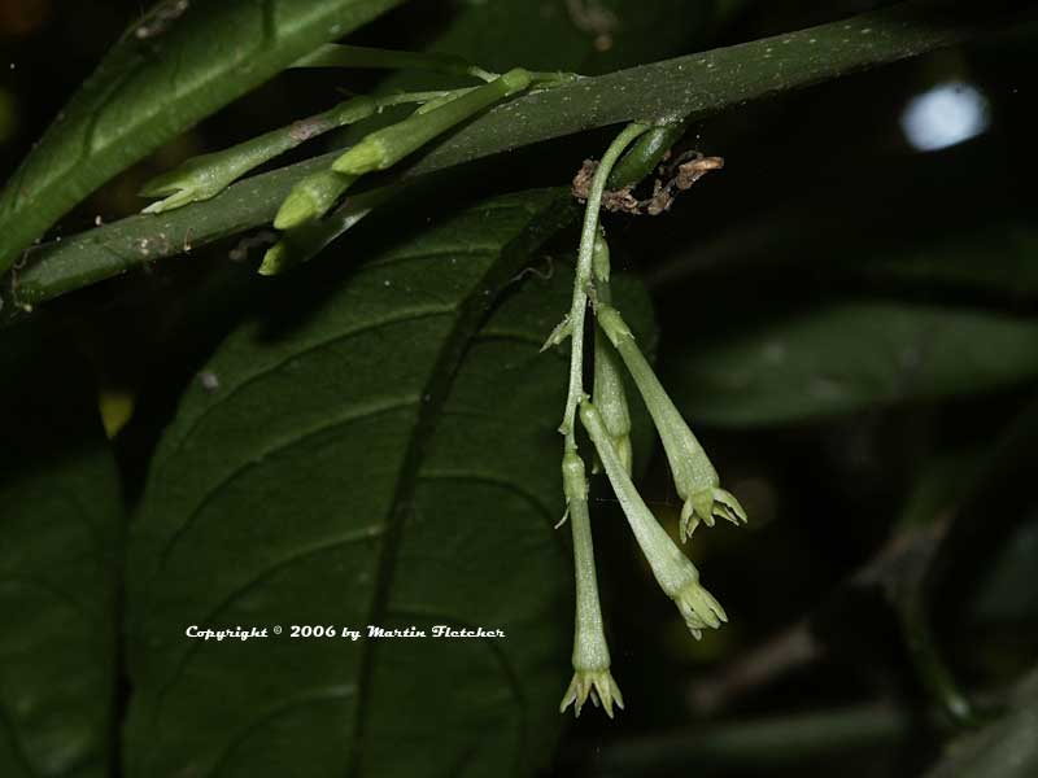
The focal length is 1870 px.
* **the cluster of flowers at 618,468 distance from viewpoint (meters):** 0.149
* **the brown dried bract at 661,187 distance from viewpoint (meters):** 0.153
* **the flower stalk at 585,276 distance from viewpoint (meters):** 0.145
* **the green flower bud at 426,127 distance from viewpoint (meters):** 0.136
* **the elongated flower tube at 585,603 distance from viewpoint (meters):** 0.150
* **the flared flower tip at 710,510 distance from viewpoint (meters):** 0.150
